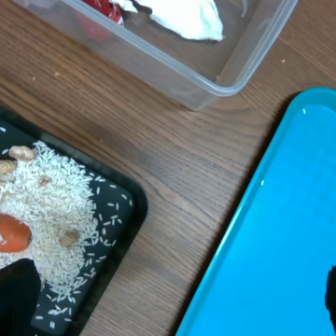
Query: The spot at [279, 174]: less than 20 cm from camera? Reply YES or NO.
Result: NO
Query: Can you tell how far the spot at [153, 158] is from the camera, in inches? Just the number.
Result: 12.2
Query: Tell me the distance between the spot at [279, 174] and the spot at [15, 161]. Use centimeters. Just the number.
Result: 26.7
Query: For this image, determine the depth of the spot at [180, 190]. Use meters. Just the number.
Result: 0.311
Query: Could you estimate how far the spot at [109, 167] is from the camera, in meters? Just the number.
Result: 0.296
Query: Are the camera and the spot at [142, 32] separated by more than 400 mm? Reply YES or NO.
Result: NO
